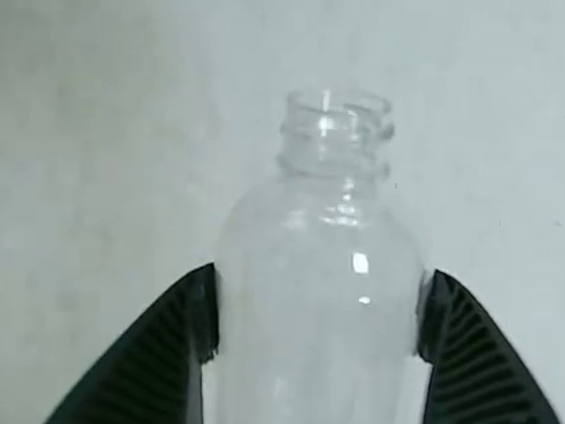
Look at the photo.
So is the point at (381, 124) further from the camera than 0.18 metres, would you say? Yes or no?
yes
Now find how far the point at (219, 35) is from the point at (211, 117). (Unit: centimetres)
3.1
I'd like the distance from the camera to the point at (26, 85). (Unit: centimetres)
23.6
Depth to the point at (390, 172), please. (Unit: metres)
0.245
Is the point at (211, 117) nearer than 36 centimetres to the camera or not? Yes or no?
yes
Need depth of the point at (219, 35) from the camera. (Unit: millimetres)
236
